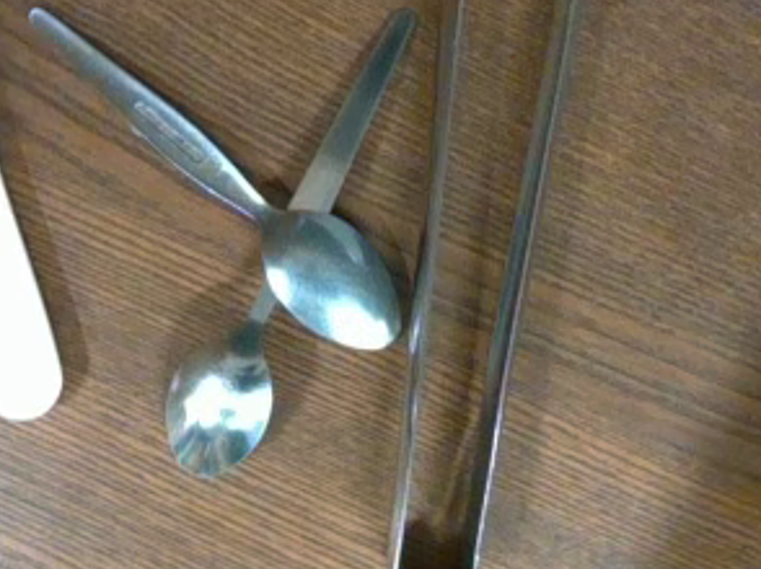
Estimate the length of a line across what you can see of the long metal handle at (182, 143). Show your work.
Physical size ≈ 8.6 cm
Edges: (32, 10), (264, 216)
Apparent size = √((264 − 32)² + (216 − 10)²) = 310 px
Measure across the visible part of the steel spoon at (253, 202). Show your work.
Physical size ≈ 11.1 cm
Edges: (105, 55), (391, 340)
Apparent size = √((391 − 105)² + (340 − 55)²) = 404 px
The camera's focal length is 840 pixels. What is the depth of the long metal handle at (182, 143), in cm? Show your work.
Distance from the camera = focal length × physical size ÷ apparent size = 840 × 8.6 ÷ 310 = 23.3 cm
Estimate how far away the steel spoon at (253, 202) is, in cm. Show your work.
Distance from the camera = focal length × physical size ÷ apparent size = 840 × 11.1 ÷ 404 = 23.1 cm
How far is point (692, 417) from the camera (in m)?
0.23
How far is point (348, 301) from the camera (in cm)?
22.2
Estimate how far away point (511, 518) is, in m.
0.23
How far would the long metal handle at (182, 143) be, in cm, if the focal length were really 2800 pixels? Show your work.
Distance from the camera = focal length × physical size ÷ apparent size = 2800 × 8.6 ÷ 310 = 77.7 cm
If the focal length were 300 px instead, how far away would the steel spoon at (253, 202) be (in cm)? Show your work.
Distance from the camera = focal length × physical size ÷ apparent size = 300 × 11.1 ÷ 404 = 8.2 cm
